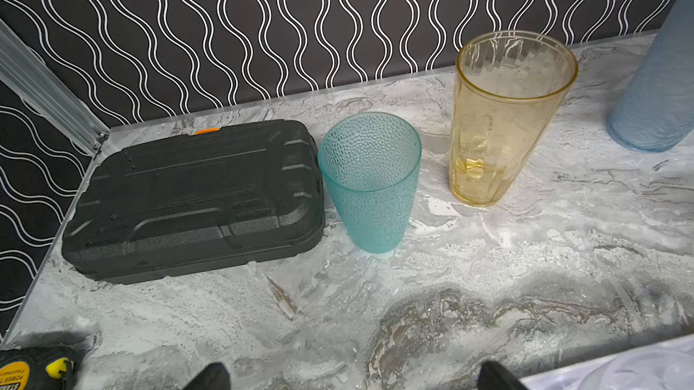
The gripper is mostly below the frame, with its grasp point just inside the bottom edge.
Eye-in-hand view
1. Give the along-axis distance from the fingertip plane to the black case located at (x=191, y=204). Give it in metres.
about 0.197m
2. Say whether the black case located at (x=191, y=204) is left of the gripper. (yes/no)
yes
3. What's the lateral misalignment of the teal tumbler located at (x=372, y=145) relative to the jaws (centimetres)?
right: 1.5cm
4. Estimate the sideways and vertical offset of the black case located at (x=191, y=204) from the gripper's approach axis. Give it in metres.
left: 0.155m and down: 0.038m
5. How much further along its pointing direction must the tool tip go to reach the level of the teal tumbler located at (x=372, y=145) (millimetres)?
about 197mm
